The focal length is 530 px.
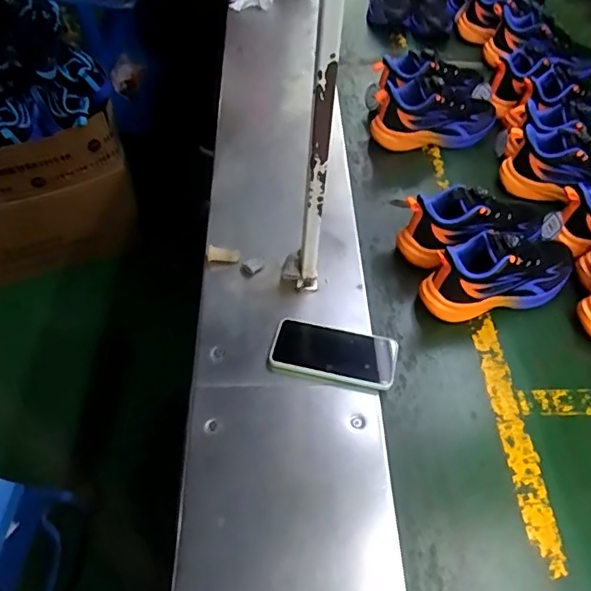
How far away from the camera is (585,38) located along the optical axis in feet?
4.853

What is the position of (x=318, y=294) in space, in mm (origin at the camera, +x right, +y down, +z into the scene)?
(34, 0, 778)

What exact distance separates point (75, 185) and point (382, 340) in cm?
106.9

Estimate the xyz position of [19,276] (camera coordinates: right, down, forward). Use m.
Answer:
(-0.831, -0.054, 1.626)

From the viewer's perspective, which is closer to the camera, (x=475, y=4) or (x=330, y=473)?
(x=330, y=473)

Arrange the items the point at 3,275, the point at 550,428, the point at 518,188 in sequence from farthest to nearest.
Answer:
1. the point at 3,275
2. the point at 518,188
3. the point at 550,428

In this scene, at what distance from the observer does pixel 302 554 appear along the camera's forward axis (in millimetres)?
563

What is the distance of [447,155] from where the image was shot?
1.033 m

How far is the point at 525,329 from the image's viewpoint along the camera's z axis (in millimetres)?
817

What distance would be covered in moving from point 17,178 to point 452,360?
1.155 meters

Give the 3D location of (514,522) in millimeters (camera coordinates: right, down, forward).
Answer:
(254, 264, 604)

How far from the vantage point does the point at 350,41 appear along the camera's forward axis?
4.404ft

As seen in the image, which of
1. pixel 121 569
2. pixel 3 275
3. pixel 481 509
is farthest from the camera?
pixel 3 275

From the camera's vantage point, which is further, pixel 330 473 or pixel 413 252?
pixel 413 252

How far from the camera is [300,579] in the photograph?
0.546 meters

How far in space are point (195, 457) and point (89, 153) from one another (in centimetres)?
103.8

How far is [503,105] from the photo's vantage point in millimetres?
1059

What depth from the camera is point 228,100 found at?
118.8 centimetres

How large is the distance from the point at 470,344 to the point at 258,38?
2.854 ft

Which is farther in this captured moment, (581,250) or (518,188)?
(518,188)

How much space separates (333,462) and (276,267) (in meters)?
0.303

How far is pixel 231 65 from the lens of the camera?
1182 millimetres

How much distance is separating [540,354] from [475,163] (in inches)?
15.80
